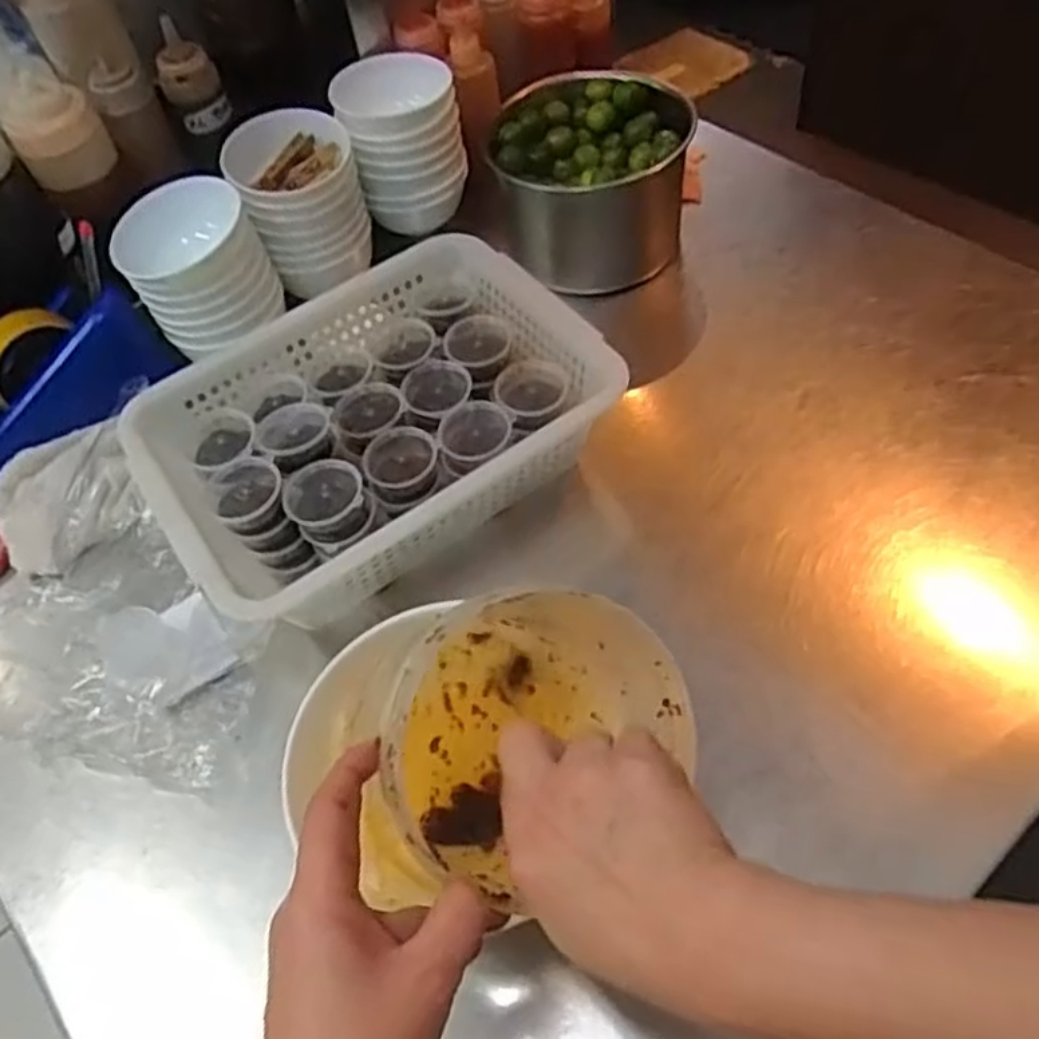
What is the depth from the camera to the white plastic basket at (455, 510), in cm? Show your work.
Edge pixels: (171, 549), (581, 316)
Real size parallel to the image plane ≈ 34.7 cm
Size in pixels = √((581 - 171)² + (549 - 316)²) = 472 px
Focal length ≈ 890 px
Distance = focal length × real size / size in pixels = 890 × 34.7 / 472 = 65.4 cm
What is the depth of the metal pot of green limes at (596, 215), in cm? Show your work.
Edge pixels: (594, 69), (594, 295)
Real size parallel to the image plane ≈ 20.0 cm
Size in pixels = 295 - 69 = 226 px
Distance = focal length × real size / size in pixels = 890 × 20.0 / 226 = 78.8 cm
